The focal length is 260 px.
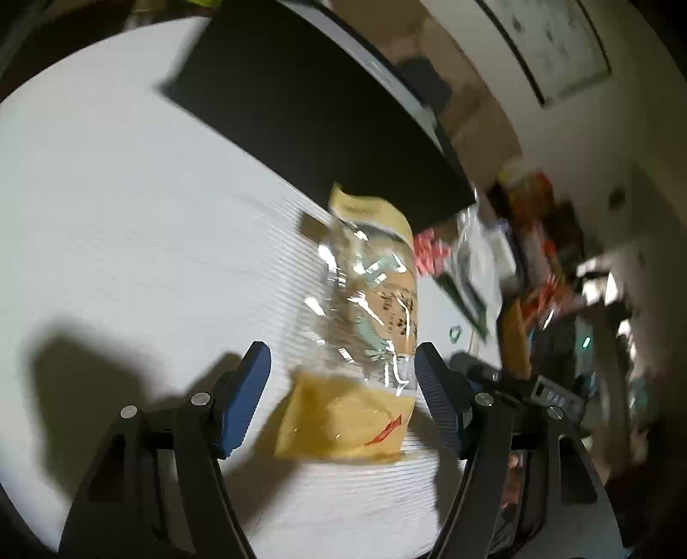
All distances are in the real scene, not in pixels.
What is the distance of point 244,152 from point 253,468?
0.203m

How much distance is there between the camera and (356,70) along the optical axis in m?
0.122

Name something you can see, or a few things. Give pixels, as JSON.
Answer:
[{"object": "snack packet", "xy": [365, 326]}]

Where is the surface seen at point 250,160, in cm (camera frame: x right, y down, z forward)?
(-6.7, -8.7, 17.4)

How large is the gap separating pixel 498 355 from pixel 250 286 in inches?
20.05

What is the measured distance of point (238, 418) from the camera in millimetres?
73

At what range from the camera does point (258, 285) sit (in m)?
0.145

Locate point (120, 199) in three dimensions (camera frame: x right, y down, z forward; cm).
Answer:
(-11.3, -4.0, 9.6)

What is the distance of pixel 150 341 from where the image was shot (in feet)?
0.300

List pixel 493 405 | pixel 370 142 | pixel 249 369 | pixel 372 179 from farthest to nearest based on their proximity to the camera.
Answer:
1. pixel 372 179
2. pixel 370 142
3. pixel 249 369
4. pixel 493 405

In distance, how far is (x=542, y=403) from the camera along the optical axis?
13.1cm

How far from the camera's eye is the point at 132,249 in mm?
97

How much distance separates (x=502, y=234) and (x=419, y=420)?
1.984 feet

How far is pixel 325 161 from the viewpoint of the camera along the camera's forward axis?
0.585ft

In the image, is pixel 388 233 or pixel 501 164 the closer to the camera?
pixel 388 233

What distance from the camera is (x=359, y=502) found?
0.438ft

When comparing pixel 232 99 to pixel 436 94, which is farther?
pixel 436 94

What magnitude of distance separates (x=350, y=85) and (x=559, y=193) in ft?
9.522
